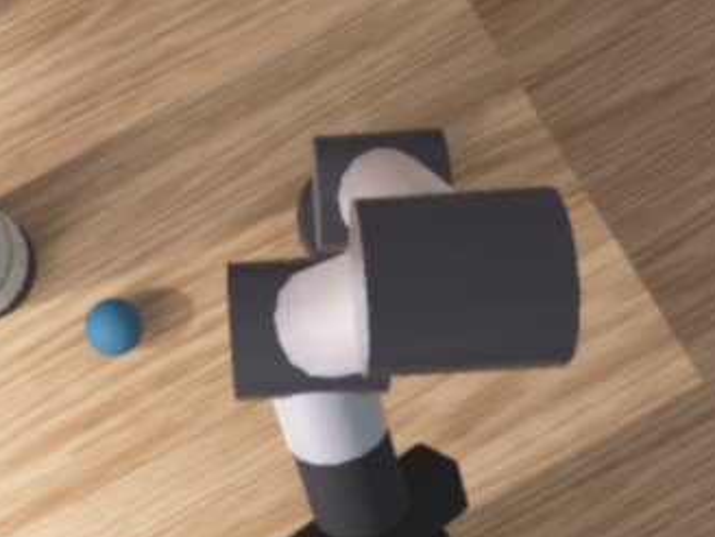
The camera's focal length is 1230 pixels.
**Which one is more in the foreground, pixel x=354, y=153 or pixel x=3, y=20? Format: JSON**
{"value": "pixel x=354, y=153"}

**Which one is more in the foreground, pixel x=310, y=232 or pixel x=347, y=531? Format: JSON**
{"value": "pixel x=347, y=531"}

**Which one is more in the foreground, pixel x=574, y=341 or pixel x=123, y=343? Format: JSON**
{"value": "pixel x=574, y=341"}

